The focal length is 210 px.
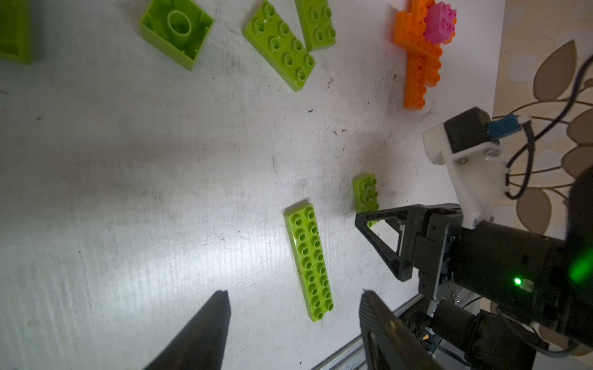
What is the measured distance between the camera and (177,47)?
13.3cm

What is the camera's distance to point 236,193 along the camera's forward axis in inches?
7.06

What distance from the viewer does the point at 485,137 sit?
0.582ft

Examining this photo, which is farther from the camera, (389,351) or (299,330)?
(299,330)

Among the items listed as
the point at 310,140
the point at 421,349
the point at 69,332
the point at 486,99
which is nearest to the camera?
the point at 421,349

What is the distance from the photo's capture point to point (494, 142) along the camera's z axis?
17.7cm

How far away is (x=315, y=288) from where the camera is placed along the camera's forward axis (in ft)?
0.73

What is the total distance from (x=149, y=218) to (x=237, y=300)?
4.05 inches

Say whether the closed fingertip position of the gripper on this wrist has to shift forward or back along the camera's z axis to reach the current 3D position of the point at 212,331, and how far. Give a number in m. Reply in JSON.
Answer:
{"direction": "back", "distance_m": 0.018}

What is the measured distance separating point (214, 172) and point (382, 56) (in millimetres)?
241

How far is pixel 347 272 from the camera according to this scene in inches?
10.61

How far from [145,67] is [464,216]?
0.886 feet

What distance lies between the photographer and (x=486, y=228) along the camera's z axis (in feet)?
0.57

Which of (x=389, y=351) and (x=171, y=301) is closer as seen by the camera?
(x=389, y=351)

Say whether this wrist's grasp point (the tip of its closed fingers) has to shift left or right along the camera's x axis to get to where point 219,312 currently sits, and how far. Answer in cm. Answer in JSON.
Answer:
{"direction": "left", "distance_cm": 3.1}

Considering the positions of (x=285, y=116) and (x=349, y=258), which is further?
(x=349, y=258)

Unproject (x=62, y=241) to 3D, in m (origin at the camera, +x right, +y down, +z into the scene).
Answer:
(-0.142, 0.033, 0.126)

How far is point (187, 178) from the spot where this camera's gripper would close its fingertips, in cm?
11.7

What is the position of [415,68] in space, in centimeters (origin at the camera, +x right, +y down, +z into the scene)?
(16.4, -14.9, 28.2)

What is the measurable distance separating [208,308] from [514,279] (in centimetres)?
20.5

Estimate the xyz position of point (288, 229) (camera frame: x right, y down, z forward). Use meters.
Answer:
(-0.006, 0.042, 0.207)

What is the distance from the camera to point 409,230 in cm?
19.7

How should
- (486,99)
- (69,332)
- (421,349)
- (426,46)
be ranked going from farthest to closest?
(486,99) → (426,46) → (69,332) → (421,349)

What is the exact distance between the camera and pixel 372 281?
300 millimetres

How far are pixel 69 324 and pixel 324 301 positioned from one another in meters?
0.21

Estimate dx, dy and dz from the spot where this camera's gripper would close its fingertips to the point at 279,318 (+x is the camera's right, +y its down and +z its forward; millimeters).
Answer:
(-16, 83, 125)

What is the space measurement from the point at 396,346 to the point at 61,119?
0.638 feet
